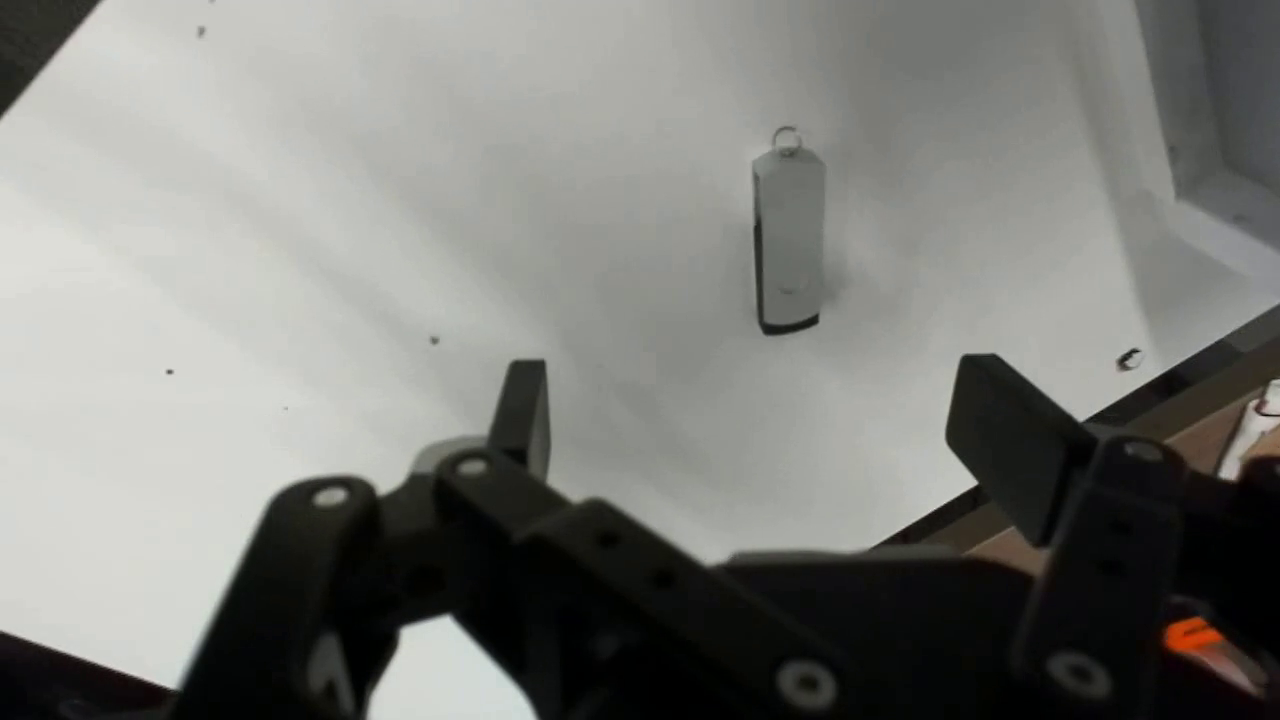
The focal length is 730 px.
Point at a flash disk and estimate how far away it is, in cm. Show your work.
Pixel: (789, 240)
Edges: (753, 231), (823, 231)
Size in the image = 823 - 753 = 70 px
Actual size: about 2.1 cm
Depth = focal length * actual size / size in the image = 730 * 2.1 / 70 = 21.9 cm
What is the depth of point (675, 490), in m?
0.27
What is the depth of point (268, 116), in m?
0.18
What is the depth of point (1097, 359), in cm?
26.0
